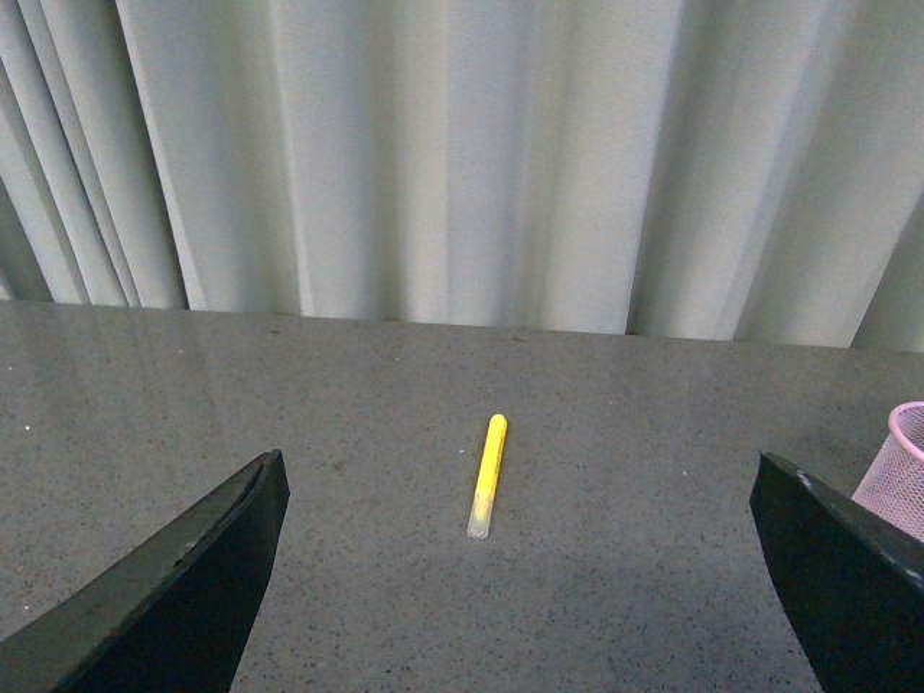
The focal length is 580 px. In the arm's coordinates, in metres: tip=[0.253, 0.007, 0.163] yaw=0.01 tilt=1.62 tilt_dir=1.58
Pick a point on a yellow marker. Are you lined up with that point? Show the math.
Yellow marker: pixel (488, 472)
Going straight down, the gripper lands: below the picture
Error right in the picture ≈ 0.020 m
Error up in the picture ≈ 0.288 m
Picture right, in the arm's axes = (cos(yaw), sin(yaw)) = (cos(0.01), sin(0.01)) = (1.000, 0.010)
Picture up, in the arm's axes = (-sin(yaw), cos(yaw)) = (-0.010, 1.000)
Move = error right × picture right + error up × picture up = 0.020 × (1.000, 0.010) + 0.288 × (-0.010, 1.000) = (0.017, 0.288) m
Goal = tip + move = (0.253, 0.007) + (0.017, 0.288) = (0.270, 0.295) m
Distance to move = √(0.017² + 0.288²) = 0.289 m
Lined up (within 0.02 m)? 0.289 ≥ 0.02, so no
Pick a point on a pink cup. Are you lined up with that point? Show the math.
Pink cup: pixel (898, 469)
Going straight down, the gripper lands: below the picture
Error right in the picture ≈ 0.301 m
Error up in the picture ≈ 0.235 m
Picture right, in the arm's axes = (cos(yaw), sin(yaw)) = (cos(0.01), sin(0.01)) = (1.000, 0.010)
Picture up, in the arm's axes = (-sin(yaw), cos(yaw)) = (-0.010, 1.000)
Move = error right × picture right + error up × picture up = 0.301 × (1.000, 0.010) + 0.235 × (-0.010, 1.000) = (0.299, 0.238) m
Goal = tip + move = (0.253, 0.007) + (0.299, 0.238) = (0.552, 0.245) m
Distance to move = √(0.299² + 0.238²) = 0.382 m
Lined up (within 0.02 m)? 0.382 ≥ 0.02, so no
